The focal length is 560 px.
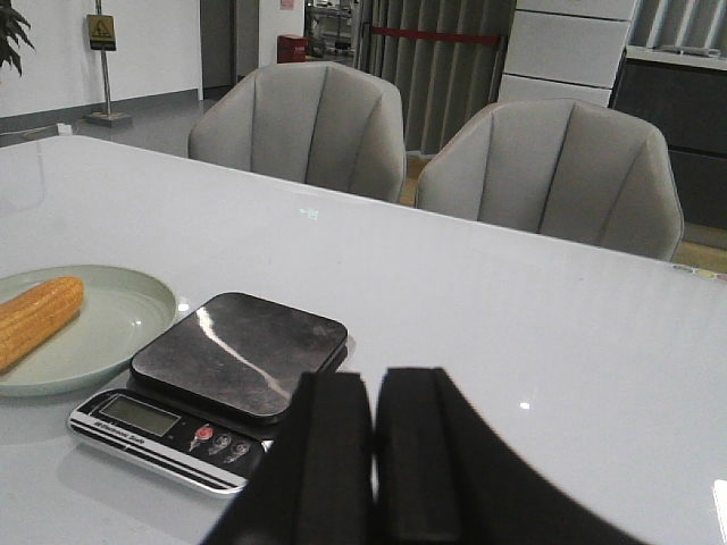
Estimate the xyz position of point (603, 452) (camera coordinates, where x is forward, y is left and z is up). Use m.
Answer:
(0.449, -0.194, -0.154)

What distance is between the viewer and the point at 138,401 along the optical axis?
0.412m

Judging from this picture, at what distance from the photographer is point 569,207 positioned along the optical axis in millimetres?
1109

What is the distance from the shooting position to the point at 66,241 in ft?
2.282

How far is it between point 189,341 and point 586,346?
0.399 meters

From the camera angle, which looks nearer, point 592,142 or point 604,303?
point 604,303

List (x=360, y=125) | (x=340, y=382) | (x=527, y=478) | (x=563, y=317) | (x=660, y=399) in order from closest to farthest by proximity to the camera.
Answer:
(x=527, y=478)
(x=340, y=382)
(x=660, y=399)
(x=563, y=317)
(x=360, y=125)

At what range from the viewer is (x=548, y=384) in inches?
20.64

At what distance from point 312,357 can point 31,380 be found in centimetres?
21.9

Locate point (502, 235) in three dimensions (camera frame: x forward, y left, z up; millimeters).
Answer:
(857, -218, 36)

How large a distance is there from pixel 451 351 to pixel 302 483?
494 mm

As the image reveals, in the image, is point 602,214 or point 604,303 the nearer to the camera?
point 604,303

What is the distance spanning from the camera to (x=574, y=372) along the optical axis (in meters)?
0.544

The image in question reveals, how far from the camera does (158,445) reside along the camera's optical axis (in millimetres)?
377

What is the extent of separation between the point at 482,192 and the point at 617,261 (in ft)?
1.288

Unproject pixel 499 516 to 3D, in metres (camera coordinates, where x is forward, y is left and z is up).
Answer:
(0.067, -0.016, -0.030)

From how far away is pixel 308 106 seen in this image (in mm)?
1266

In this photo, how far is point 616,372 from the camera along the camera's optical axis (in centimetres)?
55.2

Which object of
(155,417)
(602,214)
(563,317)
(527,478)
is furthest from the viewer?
(602,214)

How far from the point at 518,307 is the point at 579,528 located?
611 millimetres

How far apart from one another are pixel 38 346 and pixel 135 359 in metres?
0.114

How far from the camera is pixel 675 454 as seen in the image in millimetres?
454

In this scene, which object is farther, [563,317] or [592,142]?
[592,142]
